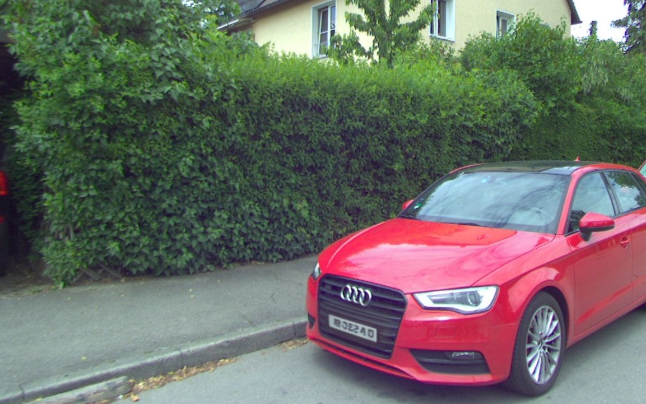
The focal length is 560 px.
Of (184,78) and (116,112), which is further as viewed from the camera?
(184,78)

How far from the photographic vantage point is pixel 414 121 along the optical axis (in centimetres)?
771

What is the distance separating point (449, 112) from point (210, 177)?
13.2 feet

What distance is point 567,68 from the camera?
32.6 feet

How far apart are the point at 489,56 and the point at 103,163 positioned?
24.6 feet

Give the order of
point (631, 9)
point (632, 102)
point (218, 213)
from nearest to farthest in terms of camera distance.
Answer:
point (218, 213)
point (632, 102)
point (631, 9)

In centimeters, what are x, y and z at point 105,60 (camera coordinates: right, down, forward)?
(-205, -129, 516)

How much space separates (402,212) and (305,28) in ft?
47.1

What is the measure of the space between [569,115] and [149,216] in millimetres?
8169

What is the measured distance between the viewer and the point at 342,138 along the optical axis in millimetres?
7089

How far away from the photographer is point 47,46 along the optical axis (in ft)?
17.0

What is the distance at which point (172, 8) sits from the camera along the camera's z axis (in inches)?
222

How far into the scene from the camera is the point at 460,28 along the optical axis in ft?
53.9

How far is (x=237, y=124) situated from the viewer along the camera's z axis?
597 centimetres

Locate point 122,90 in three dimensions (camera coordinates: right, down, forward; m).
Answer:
(-1.88, -1.01, 5.15)

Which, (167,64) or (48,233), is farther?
(48,233)

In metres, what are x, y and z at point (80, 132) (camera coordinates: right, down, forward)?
(-2.25, -0.62, 5.15)

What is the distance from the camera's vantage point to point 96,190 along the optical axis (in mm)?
5400

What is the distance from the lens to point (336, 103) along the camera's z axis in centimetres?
675

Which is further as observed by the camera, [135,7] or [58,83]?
[135,7]

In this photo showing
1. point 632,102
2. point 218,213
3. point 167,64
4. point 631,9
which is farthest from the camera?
point 631,9

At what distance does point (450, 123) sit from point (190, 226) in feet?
14.6

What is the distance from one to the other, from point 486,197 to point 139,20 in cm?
390
